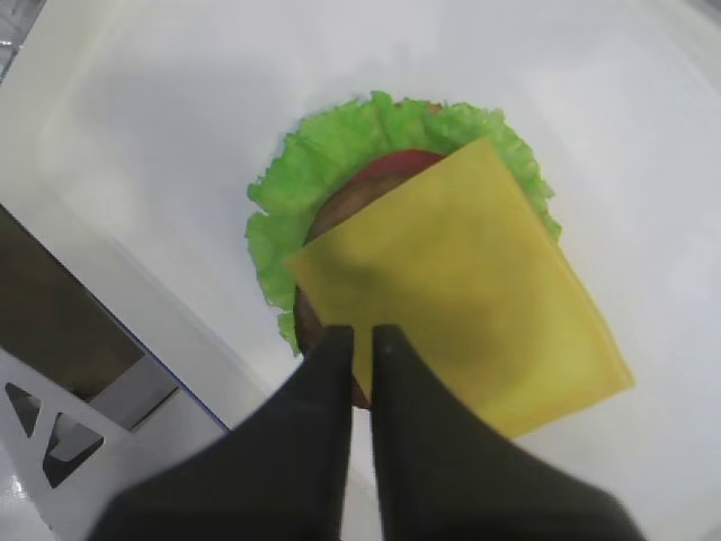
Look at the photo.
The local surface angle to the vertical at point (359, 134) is 79°.
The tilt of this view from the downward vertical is 17°.
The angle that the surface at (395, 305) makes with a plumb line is 86°.
